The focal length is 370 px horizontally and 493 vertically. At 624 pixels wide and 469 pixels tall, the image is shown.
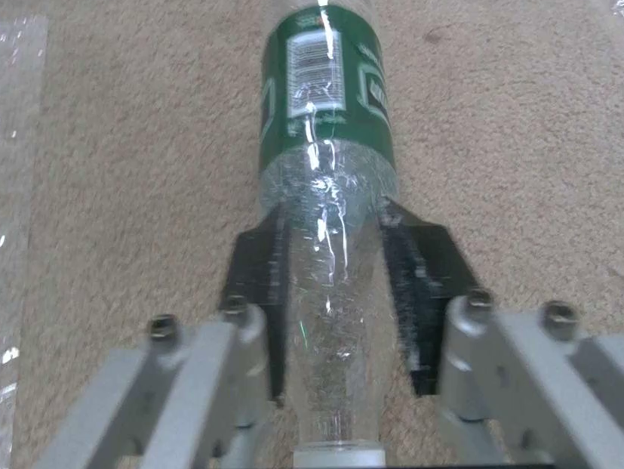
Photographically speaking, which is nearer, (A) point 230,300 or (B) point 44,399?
(A) point 230,300

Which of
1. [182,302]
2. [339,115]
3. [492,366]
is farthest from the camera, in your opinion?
[182,302]

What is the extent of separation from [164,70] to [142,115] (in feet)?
0.09

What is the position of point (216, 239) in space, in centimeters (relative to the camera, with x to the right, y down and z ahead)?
(-4.8, 0.2, 18.0)

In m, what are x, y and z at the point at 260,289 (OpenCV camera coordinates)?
(-0.013, 0.011, 0.094)

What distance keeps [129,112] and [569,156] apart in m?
0.26

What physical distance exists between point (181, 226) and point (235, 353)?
116mm

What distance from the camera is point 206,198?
18.8 centimetres

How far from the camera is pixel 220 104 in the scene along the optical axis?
0.692ft

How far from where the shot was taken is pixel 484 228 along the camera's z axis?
7.75 inches

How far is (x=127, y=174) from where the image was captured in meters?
0.19

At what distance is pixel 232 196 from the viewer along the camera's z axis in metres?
0.19

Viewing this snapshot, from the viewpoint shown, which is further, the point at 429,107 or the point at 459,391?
the point at 429,107

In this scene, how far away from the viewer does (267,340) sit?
3.54 inches

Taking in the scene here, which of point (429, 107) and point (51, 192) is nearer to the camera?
point (51, 192)

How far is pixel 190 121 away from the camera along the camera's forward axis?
0.20 m

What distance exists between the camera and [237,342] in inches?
3.15

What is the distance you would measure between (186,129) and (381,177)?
123 millimetres

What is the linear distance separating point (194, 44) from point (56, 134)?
0.285 ft

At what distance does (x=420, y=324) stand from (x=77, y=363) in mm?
142

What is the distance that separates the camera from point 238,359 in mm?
80

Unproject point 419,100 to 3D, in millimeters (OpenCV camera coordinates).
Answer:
(66, -62, 226)

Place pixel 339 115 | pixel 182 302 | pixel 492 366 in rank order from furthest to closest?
pixel 182 302 → pixel 339 115 → pixel 492 366
